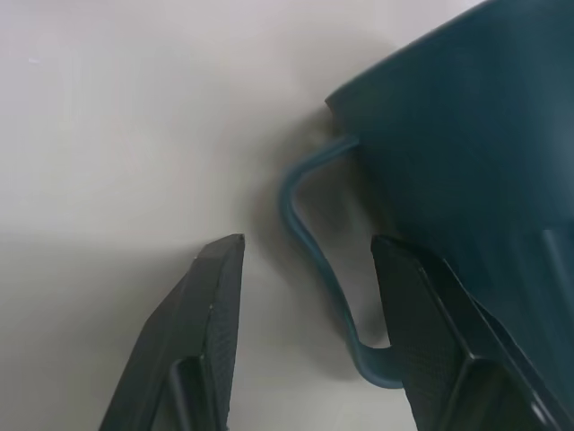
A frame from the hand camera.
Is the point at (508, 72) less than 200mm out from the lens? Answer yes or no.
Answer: Yes.
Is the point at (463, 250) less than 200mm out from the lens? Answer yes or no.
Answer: Yes.
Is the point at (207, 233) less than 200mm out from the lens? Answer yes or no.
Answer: Yes.
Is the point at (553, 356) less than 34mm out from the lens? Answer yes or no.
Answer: No.
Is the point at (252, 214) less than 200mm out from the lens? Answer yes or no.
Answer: Yes.
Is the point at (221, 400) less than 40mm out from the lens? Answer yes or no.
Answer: No.
